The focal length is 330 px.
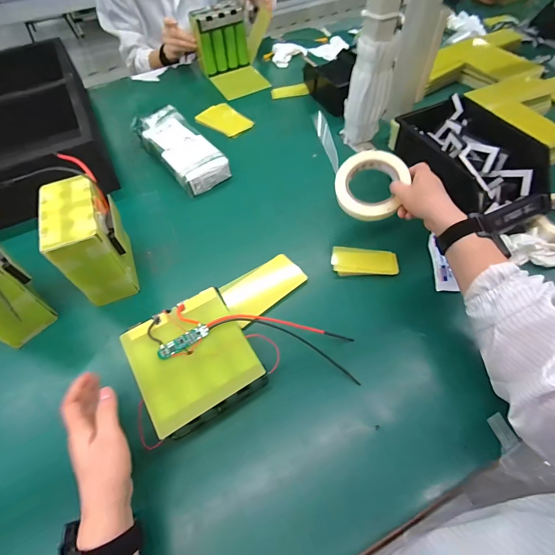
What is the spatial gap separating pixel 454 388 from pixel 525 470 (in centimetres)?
11.9

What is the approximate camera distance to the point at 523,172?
0.531 metres

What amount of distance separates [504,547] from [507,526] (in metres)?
0.015

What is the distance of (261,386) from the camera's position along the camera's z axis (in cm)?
42.9

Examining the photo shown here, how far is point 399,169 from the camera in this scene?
1.711 ft

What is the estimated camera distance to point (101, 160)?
63.6 centimetres

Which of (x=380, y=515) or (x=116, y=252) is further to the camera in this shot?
(x=116, y=252)

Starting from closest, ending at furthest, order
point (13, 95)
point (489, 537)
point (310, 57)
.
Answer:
point (489, 537) < point (13, 95) < point (310, 57)

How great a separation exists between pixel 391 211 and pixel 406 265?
0.310ft

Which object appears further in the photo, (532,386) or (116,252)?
(116,252)

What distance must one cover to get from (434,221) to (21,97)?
979mm

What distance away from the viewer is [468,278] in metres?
0.418

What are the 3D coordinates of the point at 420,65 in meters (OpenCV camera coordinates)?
(0.291, -0.432, 0.662)

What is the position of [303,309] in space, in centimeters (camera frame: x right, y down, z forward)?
(4.1, 5.0, 51.3)

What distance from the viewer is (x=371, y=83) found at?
24.45 inches

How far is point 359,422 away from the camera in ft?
1.367

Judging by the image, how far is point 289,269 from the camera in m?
0.553

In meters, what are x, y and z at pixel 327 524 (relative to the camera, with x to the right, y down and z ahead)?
(0.055, 0.274, 0.360)

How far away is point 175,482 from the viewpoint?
38.5 centimetres

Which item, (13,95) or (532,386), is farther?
(13,95)

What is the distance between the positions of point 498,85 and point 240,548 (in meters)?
1.089

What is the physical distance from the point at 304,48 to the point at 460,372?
0.989 meters

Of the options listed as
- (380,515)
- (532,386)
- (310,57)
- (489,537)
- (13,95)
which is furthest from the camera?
(310,57)
